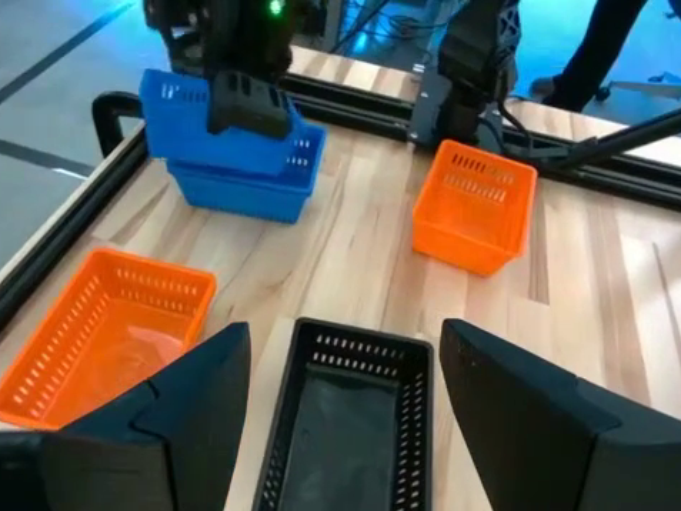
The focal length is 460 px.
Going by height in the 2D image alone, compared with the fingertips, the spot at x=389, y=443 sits lower.
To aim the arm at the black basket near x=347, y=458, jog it 2.4 cm to the right and 21.3 cm down.
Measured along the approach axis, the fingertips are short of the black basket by 19.0 cm.
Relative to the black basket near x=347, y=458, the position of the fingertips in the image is higher.
